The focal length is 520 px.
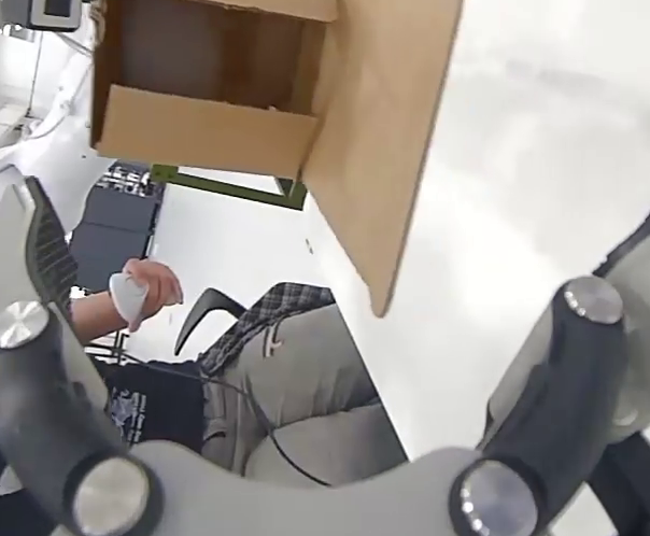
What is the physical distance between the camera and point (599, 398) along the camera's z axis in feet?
0.247

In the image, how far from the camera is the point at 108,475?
0.065 m

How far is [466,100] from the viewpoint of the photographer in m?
0.384

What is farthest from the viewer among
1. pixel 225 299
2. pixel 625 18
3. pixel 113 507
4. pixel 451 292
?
pixel 225 299

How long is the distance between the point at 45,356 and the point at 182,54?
0.145 meters

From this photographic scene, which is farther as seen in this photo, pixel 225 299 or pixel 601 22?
pixel 225 299

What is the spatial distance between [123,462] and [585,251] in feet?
0.874

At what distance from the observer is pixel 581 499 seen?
10.94 inches

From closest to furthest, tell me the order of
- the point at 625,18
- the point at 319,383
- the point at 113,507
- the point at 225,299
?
the point at 113,507
the point at 625,18
the point at 319,383
the point at 225,299

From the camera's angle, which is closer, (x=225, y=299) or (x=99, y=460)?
(x=99, y=460)

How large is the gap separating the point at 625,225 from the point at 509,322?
10.1cm

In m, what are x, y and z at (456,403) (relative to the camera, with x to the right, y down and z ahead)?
(0.086, 0.092, 0.377)

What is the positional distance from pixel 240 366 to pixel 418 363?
0.492 meters

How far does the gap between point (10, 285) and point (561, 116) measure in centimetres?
29.4

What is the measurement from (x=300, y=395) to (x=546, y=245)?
567mm

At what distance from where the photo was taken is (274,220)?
2933mm

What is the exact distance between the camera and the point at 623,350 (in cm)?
7.8

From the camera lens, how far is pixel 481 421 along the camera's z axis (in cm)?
35.1

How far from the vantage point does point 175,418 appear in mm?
806

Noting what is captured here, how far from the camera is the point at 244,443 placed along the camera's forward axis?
804 mm

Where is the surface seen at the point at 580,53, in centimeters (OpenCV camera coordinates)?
(14.8, -12.1, 27.9)

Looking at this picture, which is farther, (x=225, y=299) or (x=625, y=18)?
(x=225, y=299)

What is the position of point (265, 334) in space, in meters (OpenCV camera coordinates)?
(-0.105, 0.106, 0.863)
